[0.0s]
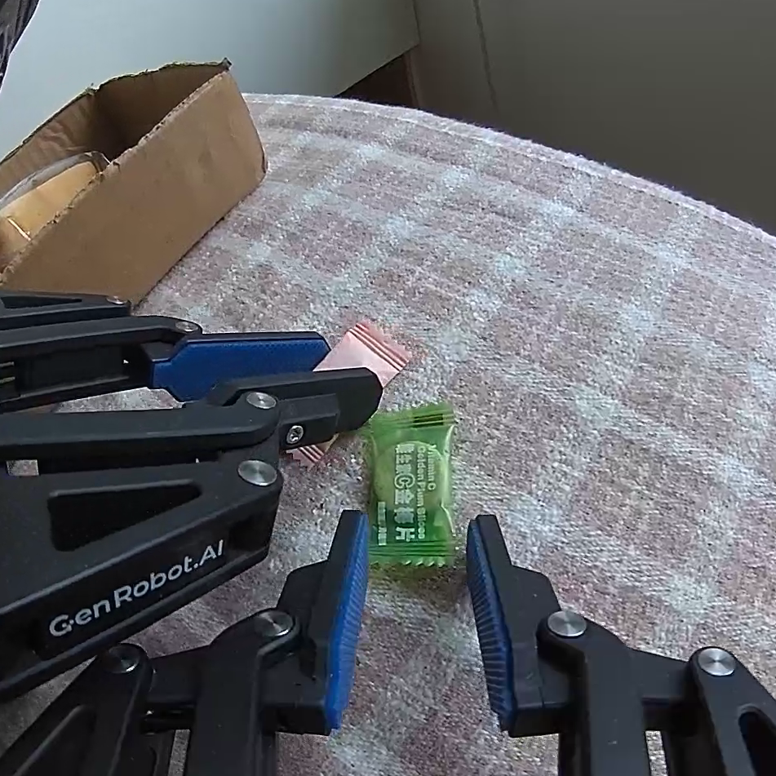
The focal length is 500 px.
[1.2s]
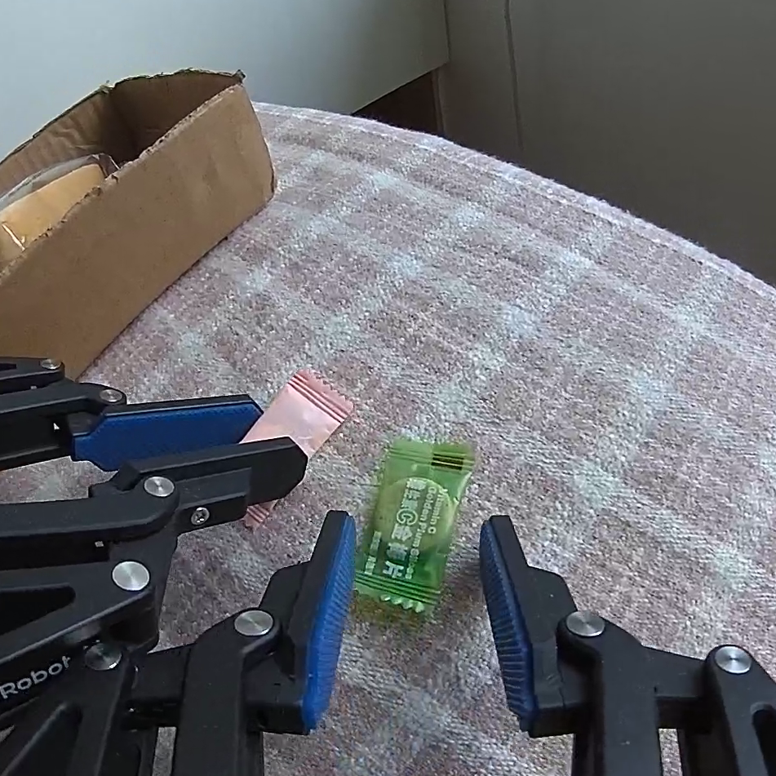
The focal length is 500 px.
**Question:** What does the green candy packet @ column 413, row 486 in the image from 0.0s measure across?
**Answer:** 0.9 inches

